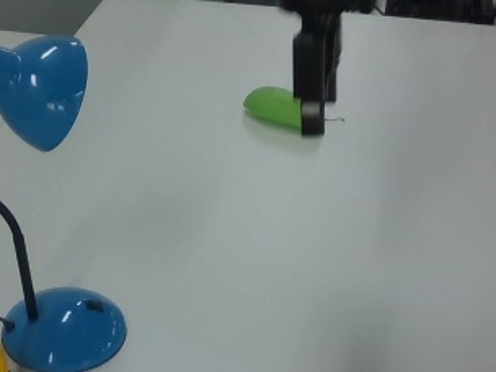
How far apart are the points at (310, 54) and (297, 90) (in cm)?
3.5
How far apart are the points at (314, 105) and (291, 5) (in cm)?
9.4
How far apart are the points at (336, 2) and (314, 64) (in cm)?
6.2
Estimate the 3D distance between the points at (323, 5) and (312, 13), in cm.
1.2
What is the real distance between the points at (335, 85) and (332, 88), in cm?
0.5
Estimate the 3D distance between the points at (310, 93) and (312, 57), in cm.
3.3
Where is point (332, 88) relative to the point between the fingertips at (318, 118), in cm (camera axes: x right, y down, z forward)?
1.9, -3.4, 2.6
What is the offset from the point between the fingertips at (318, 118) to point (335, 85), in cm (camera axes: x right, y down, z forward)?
2.2, -3.7, 2.3
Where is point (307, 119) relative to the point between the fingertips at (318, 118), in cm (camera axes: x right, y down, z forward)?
-2.2, 0.9, -5.4
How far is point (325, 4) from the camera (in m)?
0.91
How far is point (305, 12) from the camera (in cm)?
91.3
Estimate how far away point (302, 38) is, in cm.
89.8
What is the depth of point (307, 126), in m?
0.95
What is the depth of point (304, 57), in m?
0.90
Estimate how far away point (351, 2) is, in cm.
91.5
